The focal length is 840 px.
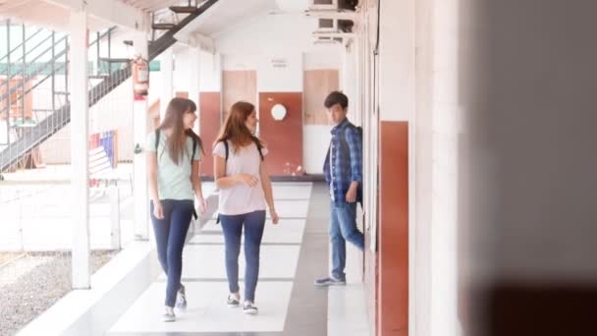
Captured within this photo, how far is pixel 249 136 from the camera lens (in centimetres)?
590

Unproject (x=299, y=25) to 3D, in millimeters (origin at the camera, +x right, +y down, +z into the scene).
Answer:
(27, -2603, 15305)

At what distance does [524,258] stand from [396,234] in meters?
3.08

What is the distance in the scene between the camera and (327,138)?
1553 centimetres

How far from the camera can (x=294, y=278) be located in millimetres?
7363

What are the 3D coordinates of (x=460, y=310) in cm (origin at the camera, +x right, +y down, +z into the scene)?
(29, 26, 150)

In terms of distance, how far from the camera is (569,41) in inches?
28.2

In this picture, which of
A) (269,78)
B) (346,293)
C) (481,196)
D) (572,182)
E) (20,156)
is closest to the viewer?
(572,182)

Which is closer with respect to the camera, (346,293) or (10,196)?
(346,293)

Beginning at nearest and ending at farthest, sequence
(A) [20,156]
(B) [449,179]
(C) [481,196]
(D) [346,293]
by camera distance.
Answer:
1. (C) [481,196]
2. (B) [449,179]
3. (D) [346,293]
4. (A) [20,156]

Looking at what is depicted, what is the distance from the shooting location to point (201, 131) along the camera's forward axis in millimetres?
15672

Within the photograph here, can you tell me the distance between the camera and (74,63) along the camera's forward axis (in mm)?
6949

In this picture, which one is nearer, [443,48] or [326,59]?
[443,48]

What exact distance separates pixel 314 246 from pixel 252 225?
334cm

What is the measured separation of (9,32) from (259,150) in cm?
451

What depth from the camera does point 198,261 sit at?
26.9 feet

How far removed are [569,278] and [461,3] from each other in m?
0.84

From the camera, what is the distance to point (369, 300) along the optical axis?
579 centimetres

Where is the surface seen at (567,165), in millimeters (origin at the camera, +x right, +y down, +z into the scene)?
(232, -2, 726)

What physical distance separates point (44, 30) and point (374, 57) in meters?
7.13

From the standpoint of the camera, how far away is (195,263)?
8.10 metres

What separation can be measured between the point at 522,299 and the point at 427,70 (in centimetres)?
175

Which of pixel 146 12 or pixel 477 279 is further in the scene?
pixel 146 12
